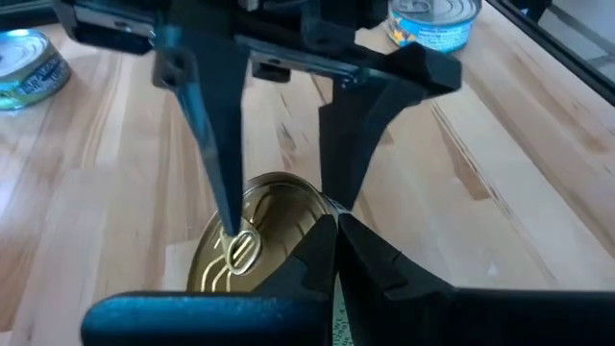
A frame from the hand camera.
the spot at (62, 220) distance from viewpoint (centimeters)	22
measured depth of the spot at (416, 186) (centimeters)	22
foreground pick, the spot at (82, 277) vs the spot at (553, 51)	spot at (82, 277)
